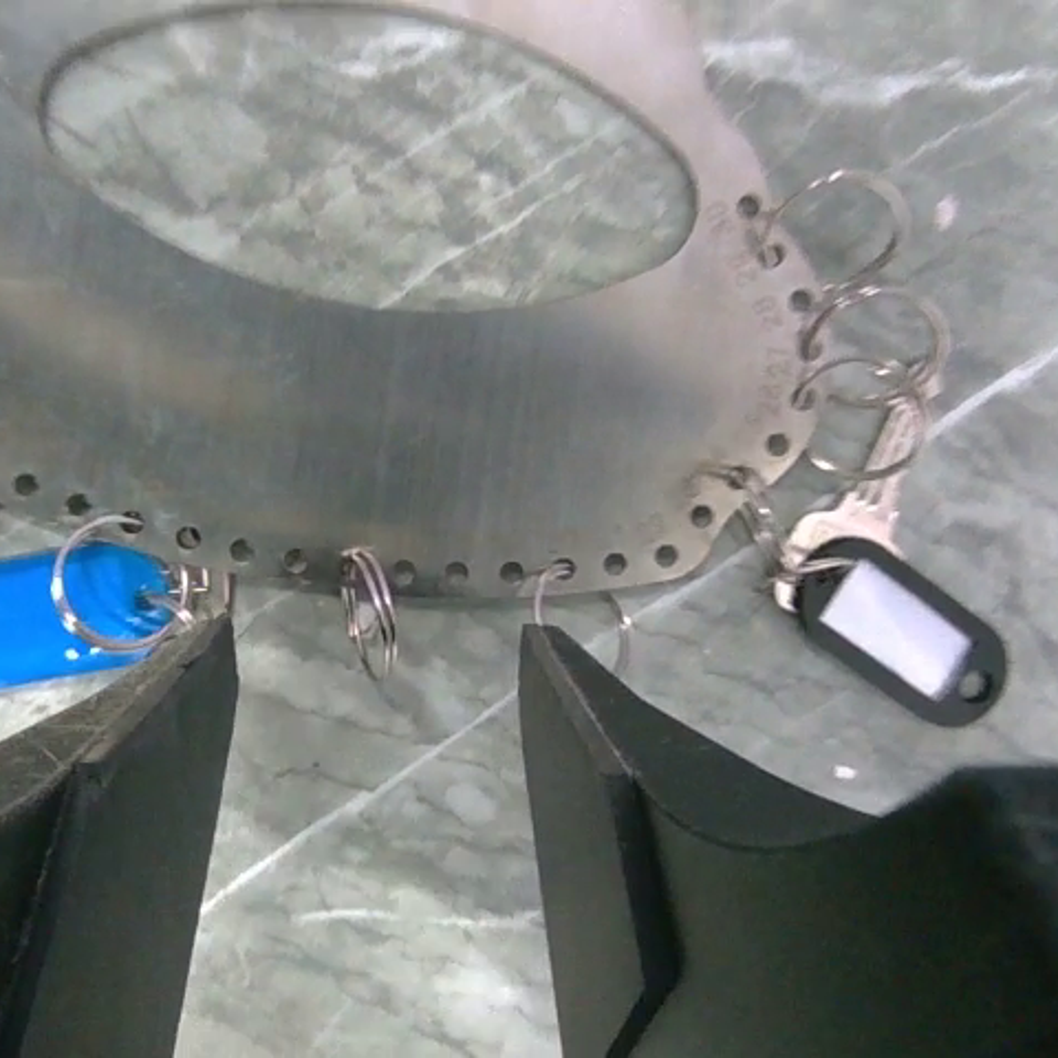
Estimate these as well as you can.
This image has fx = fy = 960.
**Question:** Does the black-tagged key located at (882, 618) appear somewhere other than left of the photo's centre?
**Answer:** Yes

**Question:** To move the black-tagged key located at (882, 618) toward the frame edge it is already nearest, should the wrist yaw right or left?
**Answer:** Left

